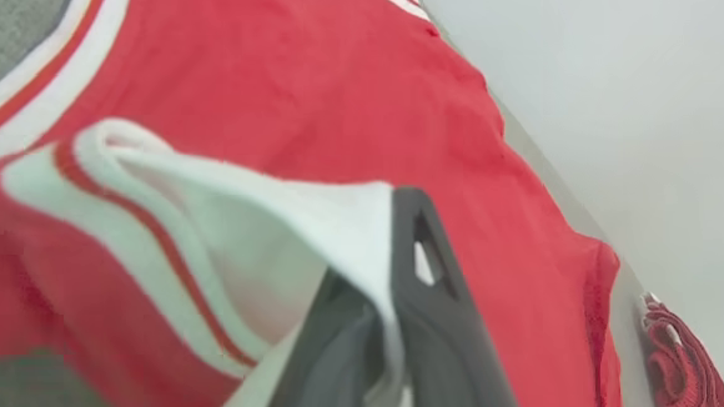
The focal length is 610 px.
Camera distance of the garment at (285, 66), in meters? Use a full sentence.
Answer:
From where the picture was taken, the garment at (285, 66) is about 0.221m away.
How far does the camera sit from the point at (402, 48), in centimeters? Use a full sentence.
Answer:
In this image, the depth of the point at (402, 48) is roughly 30.1cm.
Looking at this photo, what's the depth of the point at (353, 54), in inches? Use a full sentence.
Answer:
Relative to the camera, the point at (353, 54) sits at a depth of 10.4in.
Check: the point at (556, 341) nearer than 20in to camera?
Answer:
yes
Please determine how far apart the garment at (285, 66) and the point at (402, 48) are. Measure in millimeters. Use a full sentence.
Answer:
In the real scene, the garment at (285, 66) and the point at (402, 48) are separated by 98mm, point to point.
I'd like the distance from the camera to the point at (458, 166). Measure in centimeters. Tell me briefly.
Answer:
From the lens, the point at (458, 166) is about 31.1cm away.
